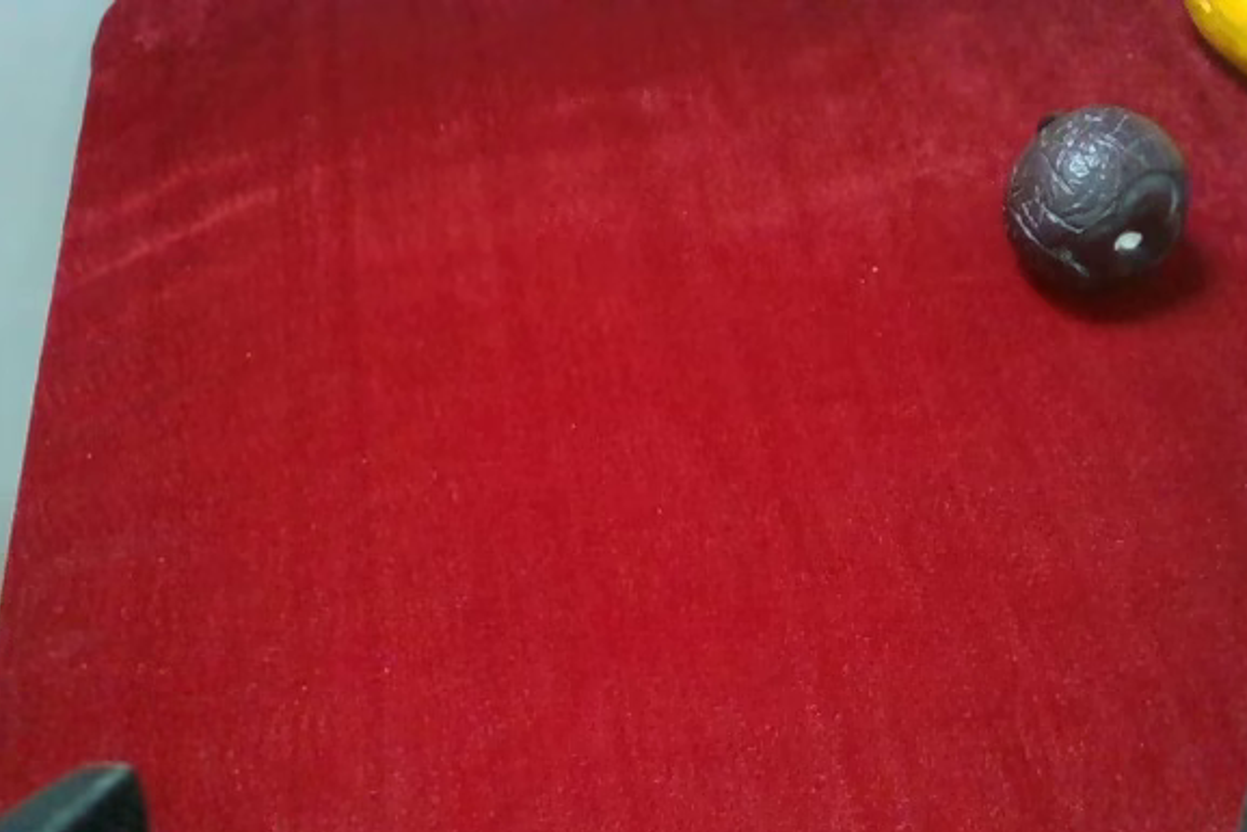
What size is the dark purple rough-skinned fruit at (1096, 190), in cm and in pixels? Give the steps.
Real size ≈ 6.0 cm
Opposite edges: (1096, 106), (1096, 288)
Size in pixels = 288 - 106 = 182 px
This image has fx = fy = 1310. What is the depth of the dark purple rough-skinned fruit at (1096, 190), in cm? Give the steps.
Distance from the camera = focal length * real size / size in pixels = 1310 * 6.0 / 182 = 43.2 cm
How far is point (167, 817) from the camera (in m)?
0.397
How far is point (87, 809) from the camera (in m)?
0.100
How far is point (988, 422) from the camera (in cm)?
45.0
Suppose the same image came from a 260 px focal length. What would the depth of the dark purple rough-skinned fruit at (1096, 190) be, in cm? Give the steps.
Distance from the camera = focal length * real size / size in pixels = 260 * 6.0 / 182 = 8.6 cm
